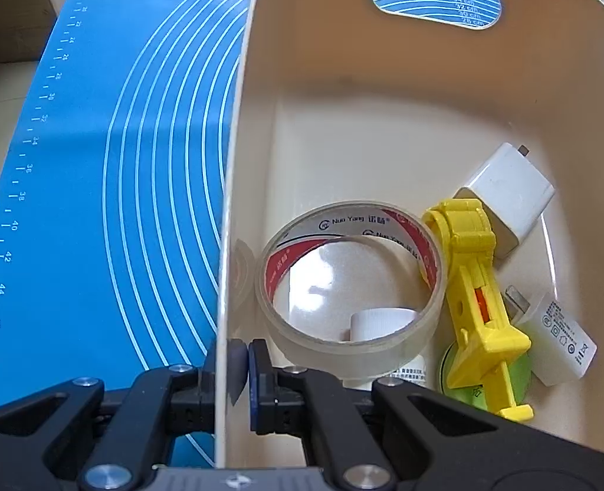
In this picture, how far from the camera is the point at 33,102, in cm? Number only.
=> 25.4
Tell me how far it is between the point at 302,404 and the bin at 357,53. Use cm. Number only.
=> 22.5
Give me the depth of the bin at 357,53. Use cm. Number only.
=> 25.3
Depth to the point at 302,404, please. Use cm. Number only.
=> 9.0
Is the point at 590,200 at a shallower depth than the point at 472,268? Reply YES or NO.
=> NO.
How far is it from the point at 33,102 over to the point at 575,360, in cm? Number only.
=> 36.3
